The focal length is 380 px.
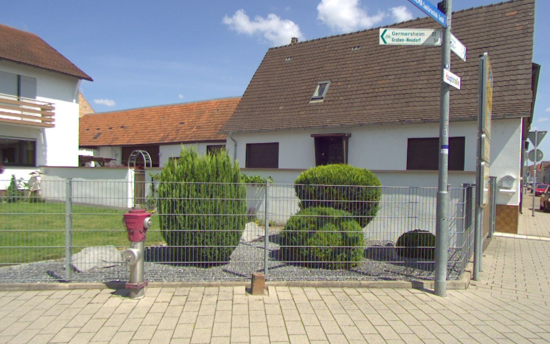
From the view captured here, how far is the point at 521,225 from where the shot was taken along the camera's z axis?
12220mm

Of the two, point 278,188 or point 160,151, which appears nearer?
point 278,188

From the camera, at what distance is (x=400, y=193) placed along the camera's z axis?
27.4 ft

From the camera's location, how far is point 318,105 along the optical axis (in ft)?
51.8

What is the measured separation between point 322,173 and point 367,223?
1402mm

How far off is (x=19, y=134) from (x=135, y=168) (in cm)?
648

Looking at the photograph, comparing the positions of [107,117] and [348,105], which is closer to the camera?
[348,105]

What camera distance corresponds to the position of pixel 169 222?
224 inches

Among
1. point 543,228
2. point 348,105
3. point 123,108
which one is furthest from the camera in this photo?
point 123,108

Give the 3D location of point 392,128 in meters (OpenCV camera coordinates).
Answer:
(4.14, -1.49, 13.36)

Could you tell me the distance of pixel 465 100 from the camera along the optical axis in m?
12.5

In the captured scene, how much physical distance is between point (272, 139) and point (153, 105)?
14953mm

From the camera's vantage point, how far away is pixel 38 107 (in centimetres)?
1813

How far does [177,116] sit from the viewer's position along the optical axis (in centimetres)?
2505

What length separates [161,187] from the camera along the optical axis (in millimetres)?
5773

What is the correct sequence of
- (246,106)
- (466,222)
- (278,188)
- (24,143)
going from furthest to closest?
1. (24,143)
2. (246,106)
3. (278,188)
4. (466,222)

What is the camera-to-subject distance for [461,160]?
12.2 metres

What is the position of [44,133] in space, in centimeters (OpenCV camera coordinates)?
(-1127, -179, 1836)

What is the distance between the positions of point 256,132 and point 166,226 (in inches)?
444

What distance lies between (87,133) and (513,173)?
93.6 feet

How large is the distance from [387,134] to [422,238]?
709 centimetres

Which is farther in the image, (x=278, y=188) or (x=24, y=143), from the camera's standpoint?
(x=24, y=143)

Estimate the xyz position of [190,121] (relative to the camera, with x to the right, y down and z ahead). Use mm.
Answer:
(-5367, -3031, 23853)
